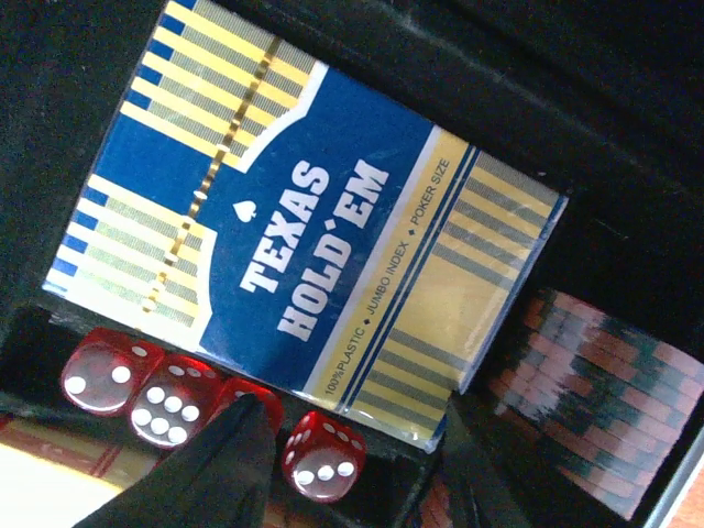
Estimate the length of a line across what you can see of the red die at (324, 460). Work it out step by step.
True size ~ 1.9 cm
Edges: (287, 442), (357, 477)
Size in pixels = sqrt((357 - 287)**2 + (477 - 442)**2) = 78 px
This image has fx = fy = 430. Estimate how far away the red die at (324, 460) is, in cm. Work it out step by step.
Depth = focal length * true size / size in pixels = 430 * 1.9 / 78 = 10.5 cm
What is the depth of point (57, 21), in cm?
9.3
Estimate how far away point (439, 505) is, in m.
0.096
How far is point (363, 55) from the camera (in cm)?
8.1
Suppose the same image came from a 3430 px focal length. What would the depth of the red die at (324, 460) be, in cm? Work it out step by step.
Depth = focal length * true size / size in pixels = 3430 * 1.9 / 78 = 83.6 cm
